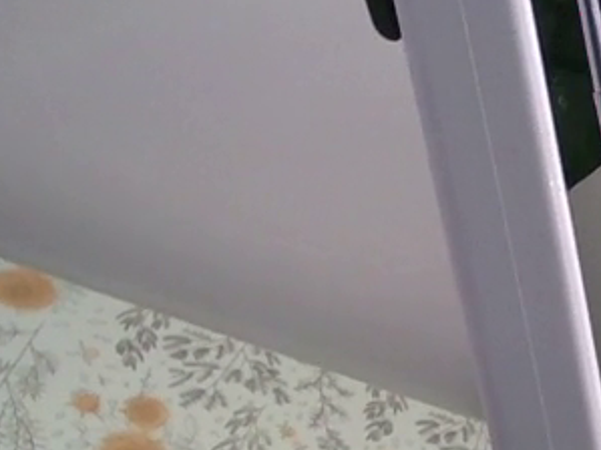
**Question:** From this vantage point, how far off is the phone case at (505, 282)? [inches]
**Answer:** Estimated at 3.1 inches.

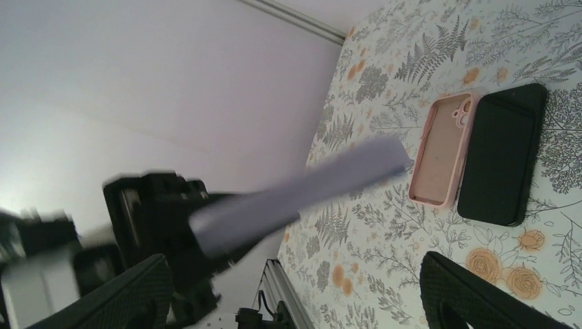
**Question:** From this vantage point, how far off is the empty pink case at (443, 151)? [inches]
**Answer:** Estimated at 15.4 inches.

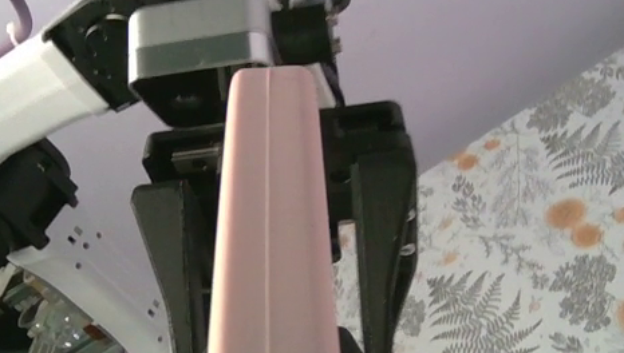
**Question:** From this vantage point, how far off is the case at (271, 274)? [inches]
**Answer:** Estimated at 2.2 inches.

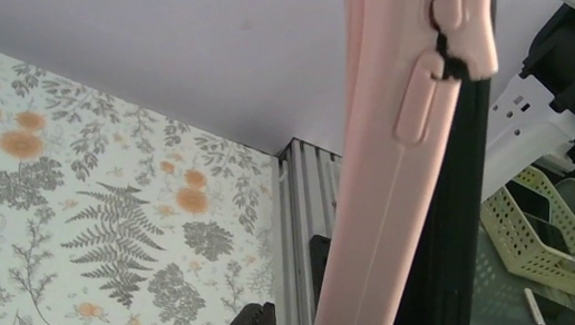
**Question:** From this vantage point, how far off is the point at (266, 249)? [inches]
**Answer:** Estimated at 23.7 inches.

